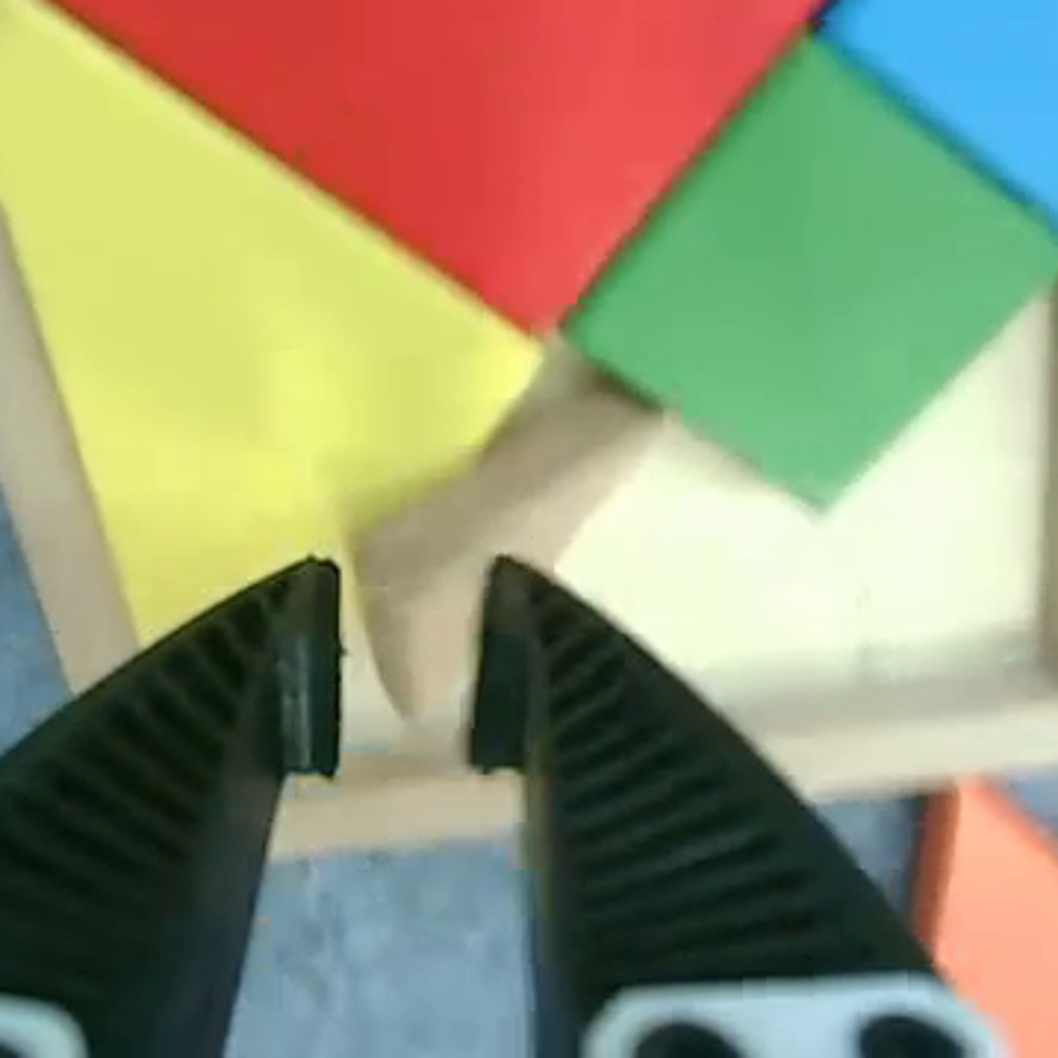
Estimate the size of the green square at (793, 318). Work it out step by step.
Physical size ≈ 3.5 cm
Edge pixels: (699, 433), (939, 142)
Size in pixels = √((939 − 699)² + (433 − 142)²) = 377 px
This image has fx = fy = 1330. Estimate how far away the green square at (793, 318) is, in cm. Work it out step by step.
Distance from the camera = focal length × physical size ÷ size in pixels = 1330 × 3.5 ÷ 377 = 12.3 cm
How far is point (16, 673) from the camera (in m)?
0.16
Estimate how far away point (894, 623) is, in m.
0.15
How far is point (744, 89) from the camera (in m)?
0.12
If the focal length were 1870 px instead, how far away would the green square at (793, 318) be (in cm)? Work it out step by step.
Distance from the camera = focal length × physical size ÷ size in pixels = 1870 × 3.5 ÷ 377 = 17.4 cm
